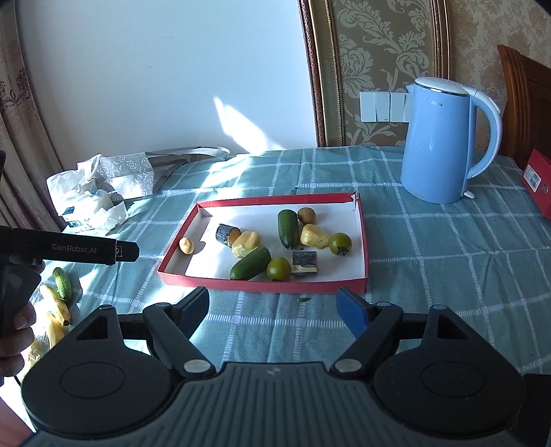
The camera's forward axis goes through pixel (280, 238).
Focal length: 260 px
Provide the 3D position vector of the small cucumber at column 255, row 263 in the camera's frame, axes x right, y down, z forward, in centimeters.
(-2.5, 4.7, 35.6)
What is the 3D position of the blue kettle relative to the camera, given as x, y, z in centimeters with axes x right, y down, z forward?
(30.5, -11.6, 40.0)
